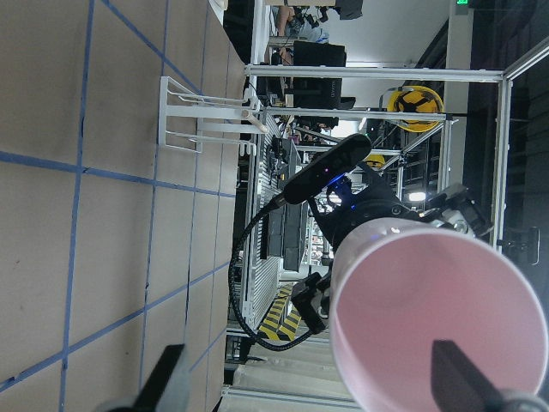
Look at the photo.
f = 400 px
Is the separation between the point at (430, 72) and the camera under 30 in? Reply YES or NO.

NO.

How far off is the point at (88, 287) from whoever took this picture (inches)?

22.2

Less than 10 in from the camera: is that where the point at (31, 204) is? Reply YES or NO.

NO.

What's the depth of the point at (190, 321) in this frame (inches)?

40.7

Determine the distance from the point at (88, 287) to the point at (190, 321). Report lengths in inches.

20.0

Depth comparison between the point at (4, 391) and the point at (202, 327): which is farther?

point at (202, 327)

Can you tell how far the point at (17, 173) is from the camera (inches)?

16.3

